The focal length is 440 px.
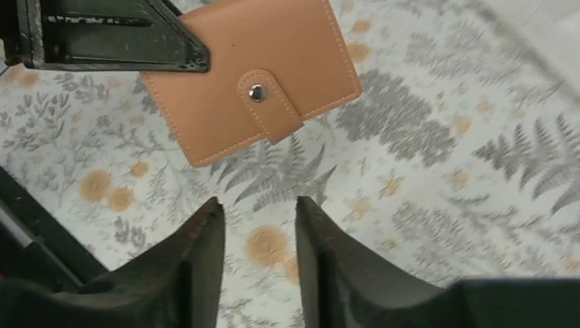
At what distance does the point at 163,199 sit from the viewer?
463 millimetres

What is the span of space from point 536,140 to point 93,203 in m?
0.455

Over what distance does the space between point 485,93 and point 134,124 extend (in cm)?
38.7

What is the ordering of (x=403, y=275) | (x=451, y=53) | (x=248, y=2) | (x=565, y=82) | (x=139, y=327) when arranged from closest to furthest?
(x=139, y=327) < (x=403, y=275) < (x=248, y=2) < (x=565, y=82) < (x=451, y=53)

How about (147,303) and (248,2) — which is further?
(248,2)

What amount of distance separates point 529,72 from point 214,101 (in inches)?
14.15

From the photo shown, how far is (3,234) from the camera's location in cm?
46.8

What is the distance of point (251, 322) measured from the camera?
0.394 m

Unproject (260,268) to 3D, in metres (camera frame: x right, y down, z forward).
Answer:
(-0.028, 0.098, 0.414)

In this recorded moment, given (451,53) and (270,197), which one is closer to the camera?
(270,197)

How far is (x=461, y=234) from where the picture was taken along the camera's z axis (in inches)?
15.59

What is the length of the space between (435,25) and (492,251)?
0.254 m

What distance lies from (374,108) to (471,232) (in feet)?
0.506

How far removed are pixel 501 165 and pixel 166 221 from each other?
330 mm

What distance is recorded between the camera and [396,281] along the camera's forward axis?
0.080 meters

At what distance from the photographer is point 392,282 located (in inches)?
3.14

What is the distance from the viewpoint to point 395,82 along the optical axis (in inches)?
18.65

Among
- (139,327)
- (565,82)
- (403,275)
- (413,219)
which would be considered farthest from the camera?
(565,82)

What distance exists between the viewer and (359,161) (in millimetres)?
442

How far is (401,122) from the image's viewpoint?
452 millimetres

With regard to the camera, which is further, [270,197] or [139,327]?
[270,197]

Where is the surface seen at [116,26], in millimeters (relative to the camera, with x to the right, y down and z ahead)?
(-85, -67, 208)

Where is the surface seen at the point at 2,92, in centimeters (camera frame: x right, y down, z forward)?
(-40.1, -9.9, 58.1)
